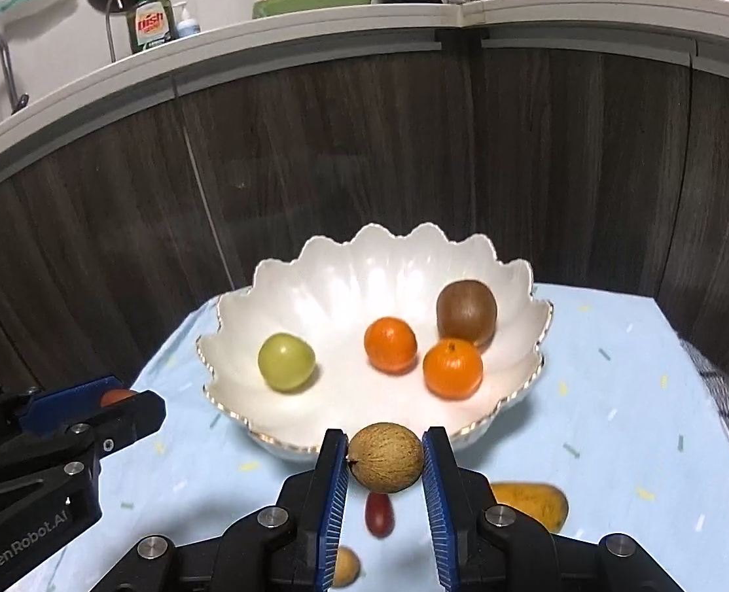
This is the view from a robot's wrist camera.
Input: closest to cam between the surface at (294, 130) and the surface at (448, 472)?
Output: surface at (448, 472)
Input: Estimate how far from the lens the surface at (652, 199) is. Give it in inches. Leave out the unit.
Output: 14.1
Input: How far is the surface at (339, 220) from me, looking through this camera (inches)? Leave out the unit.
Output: 24.5
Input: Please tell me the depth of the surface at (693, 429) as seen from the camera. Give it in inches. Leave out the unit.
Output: 8.9
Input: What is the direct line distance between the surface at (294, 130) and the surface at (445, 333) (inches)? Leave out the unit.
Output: 14.5
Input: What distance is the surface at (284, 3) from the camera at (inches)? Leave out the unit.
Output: 25.8
